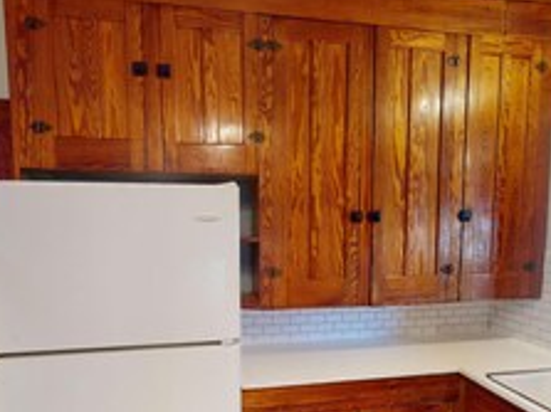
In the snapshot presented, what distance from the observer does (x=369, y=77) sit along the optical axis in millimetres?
1913

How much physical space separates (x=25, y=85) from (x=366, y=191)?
1294mm

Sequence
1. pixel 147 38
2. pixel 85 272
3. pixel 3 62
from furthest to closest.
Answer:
pixel 3 62
pixel 147 38
pixel 85 272

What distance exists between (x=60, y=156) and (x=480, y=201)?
1.68 m

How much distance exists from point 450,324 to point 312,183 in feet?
3.70

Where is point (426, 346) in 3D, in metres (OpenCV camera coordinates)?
(0.71, 0.69, 2.16)

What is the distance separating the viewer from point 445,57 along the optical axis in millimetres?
2000

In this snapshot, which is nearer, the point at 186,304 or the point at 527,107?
the point at 186,304

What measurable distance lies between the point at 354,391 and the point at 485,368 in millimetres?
560

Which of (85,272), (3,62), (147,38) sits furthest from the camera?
(3,62)

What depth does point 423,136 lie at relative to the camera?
6.43 ft

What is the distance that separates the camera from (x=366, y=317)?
7.30 ft

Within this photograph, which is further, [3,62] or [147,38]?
[3,62]

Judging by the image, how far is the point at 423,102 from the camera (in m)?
1.97

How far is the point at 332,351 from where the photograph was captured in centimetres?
207

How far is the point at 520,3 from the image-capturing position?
210 centimetres

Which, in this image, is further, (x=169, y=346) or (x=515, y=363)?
(x=515, y=363)

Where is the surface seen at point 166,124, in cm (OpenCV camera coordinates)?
(-40, -28, 171)

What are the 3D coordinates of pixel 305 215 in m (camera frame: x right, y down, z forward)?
(0.11, 0.06, 1.84)

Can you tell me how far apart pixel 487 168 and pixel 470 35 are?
0.55m

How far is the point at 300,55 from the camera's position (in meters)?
1.85

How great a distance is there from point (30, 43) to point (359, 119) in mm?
1205

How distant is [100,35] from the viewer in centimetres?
167
